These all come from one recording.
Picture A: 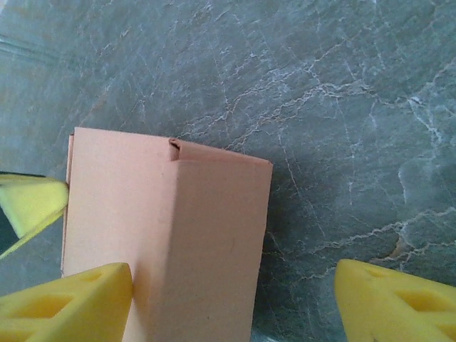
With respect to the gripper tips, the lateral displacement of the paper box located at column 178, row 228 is 0.016 m to the left.
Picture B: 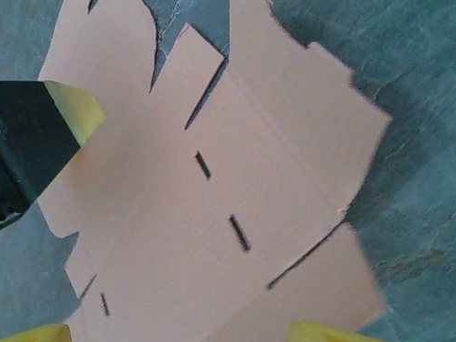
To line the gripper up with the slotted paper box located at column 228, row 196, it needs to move 0.027 m to the right.
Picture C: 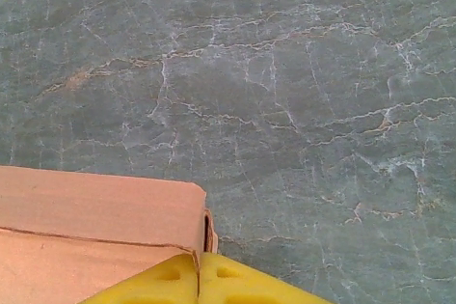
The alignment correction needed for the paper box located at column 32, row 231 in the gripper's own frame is 0.041 m to the left and 0.011 m up.
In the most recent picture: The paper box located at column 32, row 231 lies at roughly 0.090 m from the camera.
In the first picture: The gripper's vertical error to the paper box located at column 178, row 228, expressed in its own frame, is 0.020 m up.
